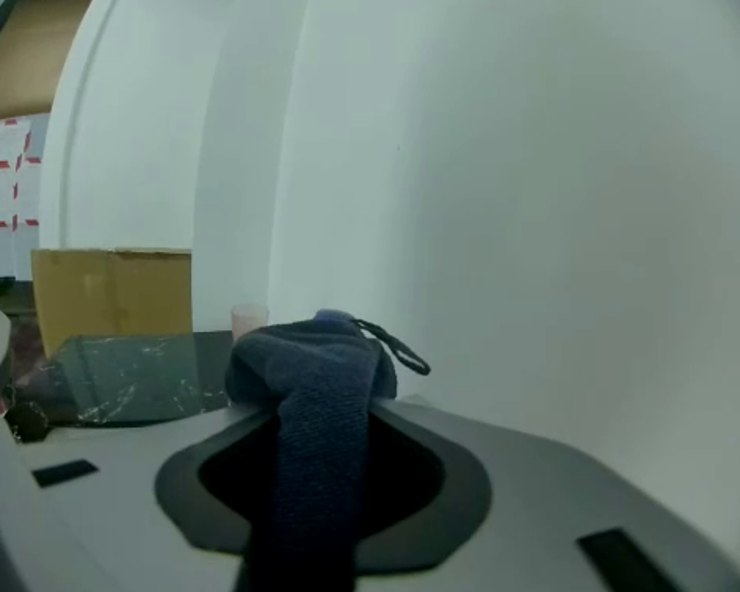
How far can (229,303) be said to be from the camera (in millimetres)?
549

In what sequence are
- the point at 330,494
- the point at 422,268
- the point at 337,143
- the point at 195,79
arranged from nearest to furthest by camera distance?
the point at 330,494 < the point at 422,268 < the point at 337,143 < the point at 195,79

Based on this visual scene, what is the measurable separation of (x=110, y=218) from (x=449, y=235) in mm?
1058

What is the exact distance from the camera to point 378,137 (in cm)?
26.2

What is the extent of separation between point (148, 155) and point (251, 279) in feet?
2.189

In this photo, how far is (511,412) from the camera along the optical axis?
0.161 metres

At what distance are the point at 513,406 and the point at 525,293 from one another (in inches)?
3.22

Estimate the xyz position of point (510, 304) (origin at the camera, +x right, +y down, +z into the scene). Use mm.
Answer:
(102, 7, 167)

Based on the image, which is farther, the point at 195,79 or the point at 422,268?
the point at 195,79

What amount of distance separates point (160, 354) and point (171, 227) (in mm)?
563

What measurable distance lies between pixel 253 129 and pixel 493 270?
24.34 inches

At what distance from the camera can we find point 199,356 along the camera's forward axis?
40.0cm

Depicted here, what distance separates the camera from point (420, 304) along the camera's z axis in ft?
0.754

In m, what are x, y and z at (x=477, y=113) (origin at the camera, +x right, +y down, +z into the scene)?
(0.098, -0.151, 0.168)

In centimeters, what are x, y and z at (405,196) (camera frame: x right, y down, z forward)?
(3.9, -10.3, 23.8)

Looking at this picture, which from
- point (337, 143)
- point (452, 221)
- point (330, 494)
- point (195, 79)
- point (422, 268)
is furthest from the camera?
point (195, 79)

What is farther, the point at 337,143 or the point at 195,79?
the point at 195,79

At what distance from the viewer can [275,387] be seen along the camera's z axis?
0.300 feet

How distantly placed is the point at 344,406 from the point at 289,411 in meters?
0.021

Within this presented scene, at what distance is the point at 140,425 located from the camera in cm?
21.4

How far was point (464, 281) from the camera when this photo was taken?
0.194 meters

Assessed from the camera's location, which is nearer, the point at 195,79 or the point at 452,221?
the point at 452,221

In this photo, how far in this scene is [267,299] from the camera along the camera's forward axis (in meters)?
0.609
